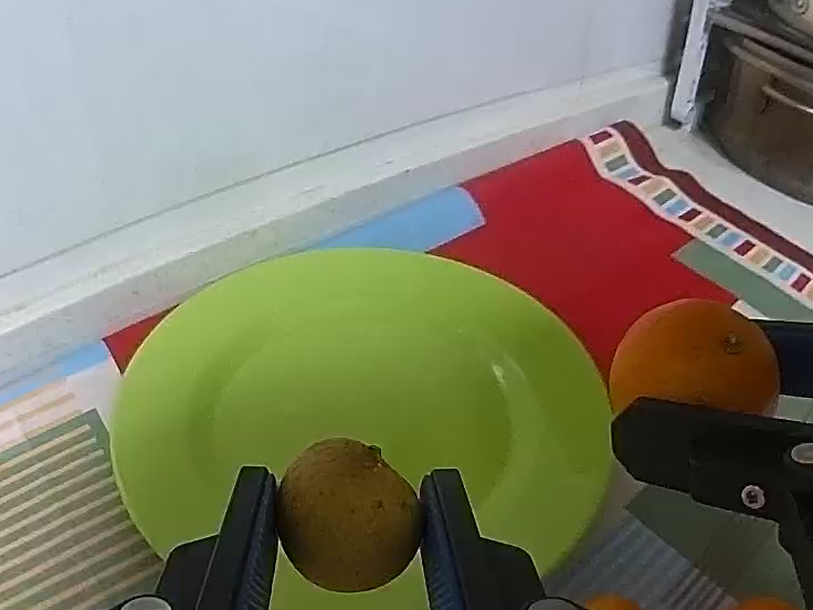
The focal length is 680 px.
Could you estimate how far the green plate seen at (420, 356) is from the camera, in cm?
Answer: 33.1 cm
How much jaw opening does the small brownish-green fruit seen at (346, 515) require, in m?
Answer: 0.023 m
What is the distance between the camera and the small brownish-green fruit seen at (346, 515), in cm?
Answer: 10.6 cm
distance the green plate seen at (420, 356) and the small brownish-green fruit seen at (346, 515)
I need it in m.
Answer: 0.229 m
